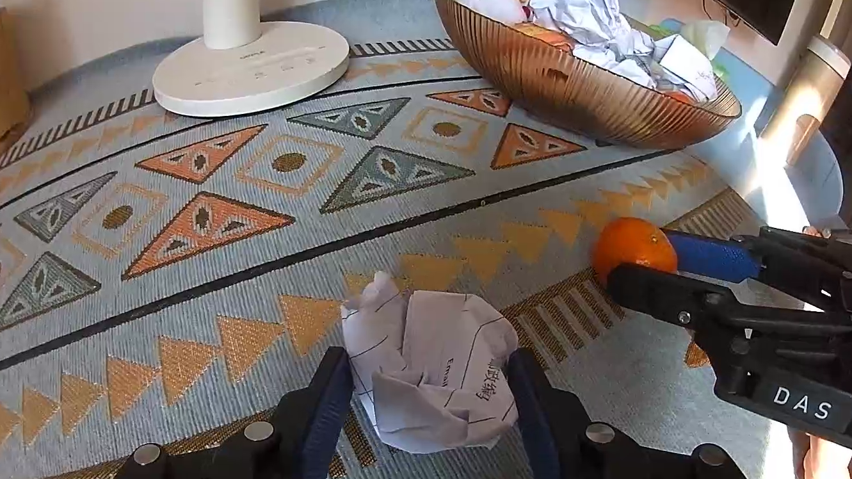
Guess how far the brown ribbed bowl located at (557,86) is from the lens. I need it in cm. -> About 19.8cm.
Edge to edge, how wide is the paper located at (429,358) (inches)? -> My estimate is 1.8in.
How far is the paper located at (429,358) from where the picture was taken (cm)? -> 11.1cm.
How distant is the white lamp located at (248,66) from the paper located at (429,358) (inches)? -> It's about 9.6in.
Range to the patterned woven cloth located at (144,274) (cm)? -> 14.1cm, roughly.
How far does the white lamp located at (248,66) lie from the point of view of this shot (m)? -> That's 0.237m.
